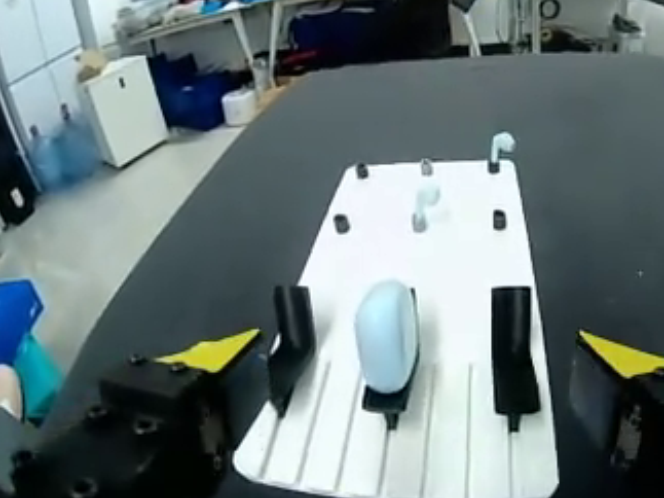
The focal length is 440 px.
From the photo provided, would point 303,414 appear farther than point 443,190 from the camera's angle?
No

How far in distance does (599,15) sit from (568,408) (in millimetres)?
3185

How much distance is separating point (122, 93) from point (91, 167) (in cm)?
60.5

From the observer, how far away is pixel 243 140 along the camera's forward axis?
551 millimetres

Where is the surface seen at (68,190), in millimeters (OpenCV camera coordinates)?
(-1837, -308, 2580)

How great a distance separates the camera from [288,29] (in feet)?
8.679

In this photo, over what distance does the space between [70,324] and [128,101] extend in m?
1.512

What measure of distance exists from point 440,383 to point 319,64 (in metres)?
2.615

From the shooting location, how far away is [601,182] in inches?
12.85

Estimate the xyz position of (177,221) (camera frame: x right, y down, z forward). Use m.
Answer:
(-0.159, -0.023, 0.427)

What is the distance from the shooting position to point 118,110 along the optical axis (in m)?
2.409

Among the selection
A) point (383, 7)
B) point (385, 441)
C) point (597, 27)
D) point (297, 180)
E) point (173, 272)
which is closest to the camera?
point (385, 441)

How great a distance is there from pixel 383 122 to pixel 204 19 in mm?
2603

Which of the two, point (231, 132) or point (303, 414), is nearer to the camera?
point (303, 414)

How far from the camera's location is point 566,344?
0.728 feet

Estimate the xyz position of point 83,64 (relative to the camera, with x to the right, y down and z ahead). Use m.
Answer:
(-1.616, -1.027, 2.212)

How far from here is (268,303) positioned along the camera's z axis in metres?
0.310

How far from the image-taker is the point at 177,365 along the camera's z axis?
8.9 centimetres

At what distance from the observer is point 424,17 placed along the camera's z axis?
1883 millimetres

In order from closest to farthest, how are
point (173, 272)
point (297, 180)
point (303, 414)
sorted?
point (303, 414) < point (173, 272) < point (297, 180)

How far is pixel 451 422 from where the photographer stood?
20.2 cm

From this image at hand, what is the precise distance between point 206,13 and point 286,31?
0.593 m

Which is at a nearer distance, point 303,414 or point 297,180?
point 303,414
